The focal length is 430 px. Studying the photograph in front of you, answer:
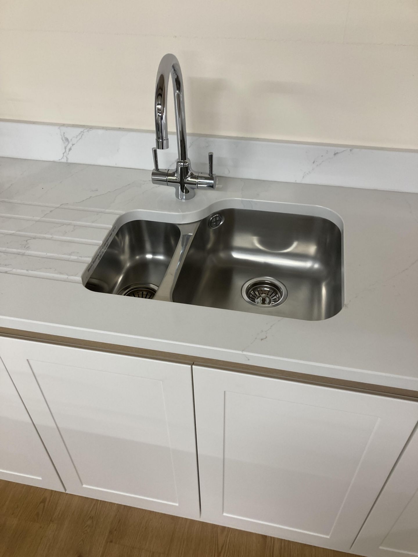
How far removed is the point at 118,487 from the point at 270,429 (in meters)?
0.60

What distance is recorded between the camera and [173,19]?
1.05 meters

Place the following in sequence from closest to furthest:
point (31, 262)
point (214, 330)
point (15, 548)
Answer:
point (214, 330)
point (31, 262)
point (15, 548)

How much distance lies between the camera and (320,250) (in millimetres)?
1205

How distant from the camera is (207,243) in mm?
1219

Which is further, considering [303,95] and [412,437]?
[303,95]

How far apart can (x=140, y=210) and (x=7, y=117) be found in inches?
21.4

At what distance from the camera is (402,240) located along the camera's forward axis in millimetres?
1011

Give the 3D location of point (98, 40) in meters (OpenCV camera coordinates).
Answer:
(-0.28, -0.61, 1.12)

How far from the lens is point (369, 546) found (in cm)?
118

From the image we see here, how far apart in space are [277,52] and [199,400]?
84cm

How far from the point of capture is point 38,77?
47.7 inches

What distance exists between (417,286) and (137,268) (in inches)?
28.2

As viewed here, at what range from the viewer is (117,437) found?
1.09 m

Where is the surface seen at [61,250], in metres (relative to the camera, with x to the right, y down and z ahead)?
(-0.35, -0.07, 1.02)

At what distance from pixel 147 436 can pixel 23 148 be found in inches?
36.5

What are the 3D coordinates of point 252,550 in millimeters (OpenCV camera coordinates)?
(134, 842, 1344)

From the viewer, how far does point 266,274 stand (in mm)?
1227

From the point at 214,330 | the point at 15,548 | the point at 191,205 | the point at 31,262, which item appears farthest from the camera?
the point at 15,548

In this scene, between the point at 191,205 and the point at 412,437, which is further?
the point at 191,205

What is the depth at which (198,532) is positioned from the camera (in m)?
1.38

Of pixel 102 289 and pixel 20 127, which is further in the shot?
pixel 20 127

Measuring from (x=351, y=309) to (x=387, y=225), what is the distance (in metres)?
0.33
